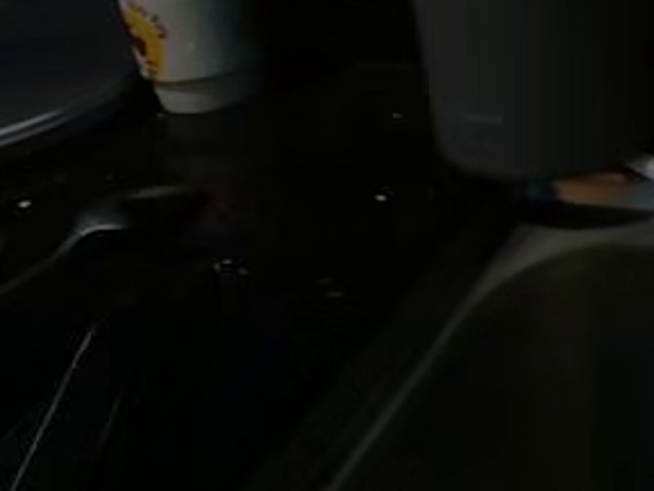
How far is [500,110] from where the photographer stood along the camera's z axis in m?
0.399

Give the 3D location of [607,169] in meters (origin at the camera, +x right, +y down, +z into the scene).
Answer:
(0.131, -0.036, 0.413)

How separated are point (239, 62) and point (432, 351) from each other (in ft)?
0.859

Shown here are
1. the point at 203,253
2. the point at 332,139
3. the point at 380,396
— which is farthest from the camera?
the point at 332,139

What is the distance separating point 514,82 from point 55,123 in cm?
30.7

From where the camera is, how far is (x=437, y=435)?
37.5 cm

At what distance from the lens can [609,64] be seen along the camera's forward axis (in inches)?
15.10

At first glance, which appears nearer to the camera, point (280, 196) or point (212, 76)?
point (280, 196)

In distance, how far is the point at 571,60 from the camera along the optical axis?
0.379m

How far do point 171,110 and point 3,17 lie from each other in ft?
0.364

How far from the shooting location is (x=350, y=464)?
33.5cm

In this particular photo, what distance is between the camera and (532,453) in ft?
1.409

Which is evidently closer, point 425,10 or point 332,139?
point 425,10

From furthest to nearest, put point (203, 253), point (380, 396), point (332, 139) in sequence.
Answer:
point (332, 139) → point (203, 253) → point (380, 396)

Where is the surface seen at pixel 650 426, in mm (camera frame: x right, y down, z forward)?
(157, 88, 437)

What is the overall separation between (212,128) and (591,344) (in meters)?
0.261

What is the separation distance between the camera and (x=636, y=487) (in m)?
0.458

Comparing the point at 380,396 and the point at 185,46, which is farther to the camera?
the point at 185,46

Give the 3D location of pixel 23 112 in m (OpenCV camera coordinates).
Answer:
(-0.183, -0.083, 0.574)

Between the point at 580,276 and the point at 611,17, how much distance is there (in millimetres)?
120

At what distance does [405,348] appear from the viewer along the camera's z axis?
36.9 centimetres

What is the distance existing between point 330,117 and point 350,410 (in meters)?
0.235

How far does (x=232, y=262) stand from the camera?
0.406 m
